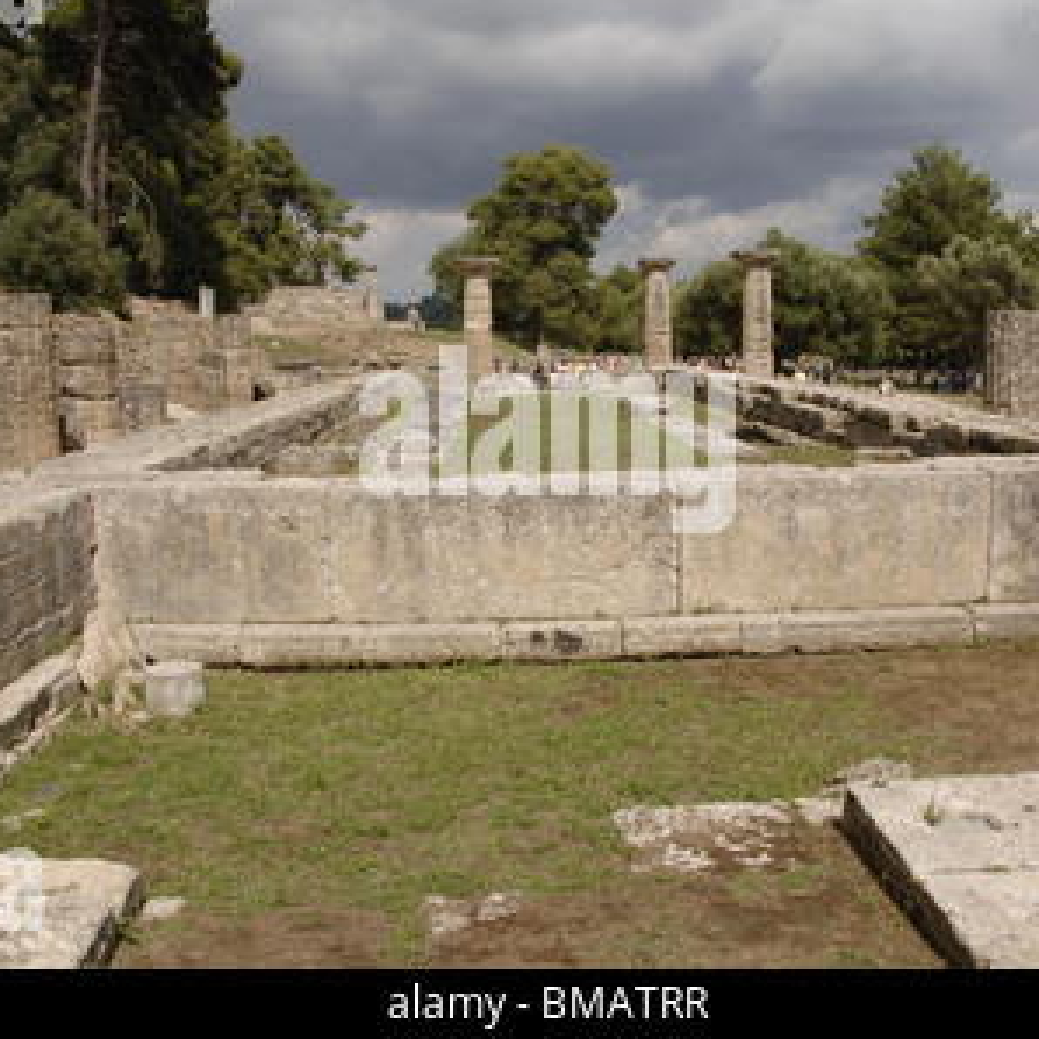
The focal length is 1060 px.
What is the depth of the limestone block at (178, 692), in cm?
569.1
